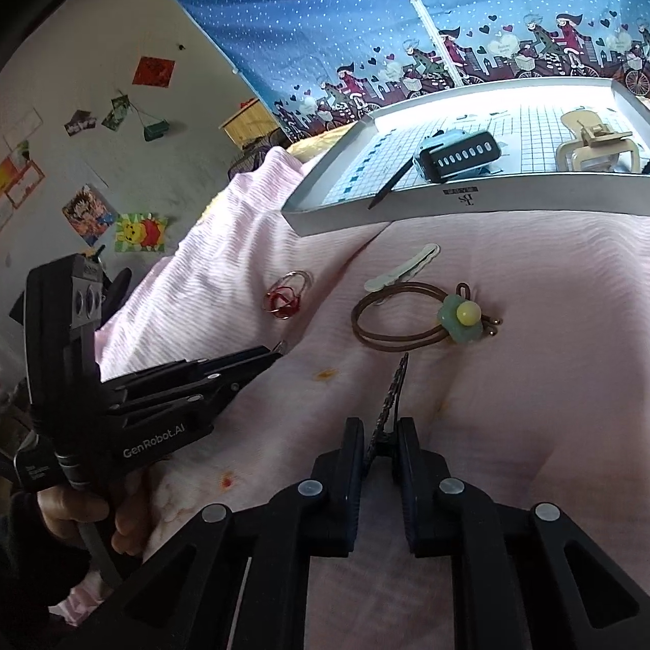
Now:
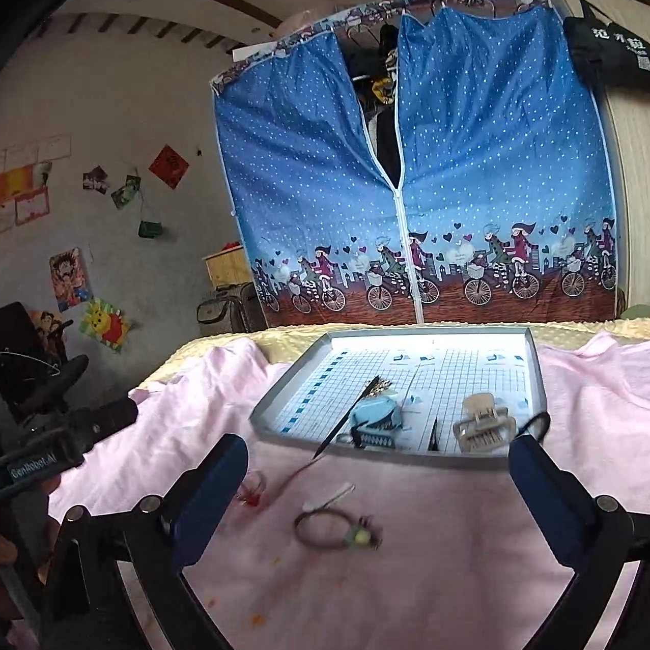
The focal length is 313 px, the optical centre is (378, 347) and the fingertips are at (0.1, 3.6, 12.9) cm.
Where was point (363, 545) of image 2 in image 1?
[471, 329]
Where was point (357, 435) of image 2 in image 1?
[432, 160]
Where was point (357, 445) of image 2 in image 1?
[434, 179]
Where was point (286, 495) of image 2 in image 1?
[341, 286]
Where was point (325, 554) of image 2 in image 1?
[411, 356]
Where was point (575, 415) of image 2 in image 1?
out of view
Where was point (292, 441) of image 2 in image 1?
[343, 209]
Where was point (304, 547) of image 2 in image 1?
[374, 351]
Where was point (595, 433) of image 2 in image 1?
out of view
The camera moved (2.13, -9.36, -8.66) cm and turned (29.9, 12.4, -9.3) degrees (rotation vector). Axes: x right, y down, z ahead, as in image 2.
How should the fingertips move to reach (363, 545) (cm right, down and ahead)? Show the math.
Same point in image 1: (471, 329)
Lens distortion: too large to triangulate
Estimated depth ~ 22.4 cm
Right of the camera ~ -1.2 cm
Down from the camera ~ 16.5 cm
Offset = (right, down, depth) - fingertips = (-1.2, 16.5, 22.4) - (0.1, 3.6, 12.9) = (-1.3, 12.9, 9.5) cm
Between the fingers? no
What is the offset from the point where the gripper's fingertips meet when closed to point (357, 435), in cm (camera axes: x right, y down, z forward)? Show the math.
Same point in image 1: (432, 160)
Lens distortion: too large to triangulate
Estimated depth ~ 29.2 cm
Right of the camera ~ -2.0 cm
Down from the camera ~ 8.4 cm
Offset = (right, down, depth) - fingertips = (-2.0, 8.4, 29.2) - (0.1, 3.6, 12.9) = (-2.1, 4.8, 16.3) cm
Between the fingers? no
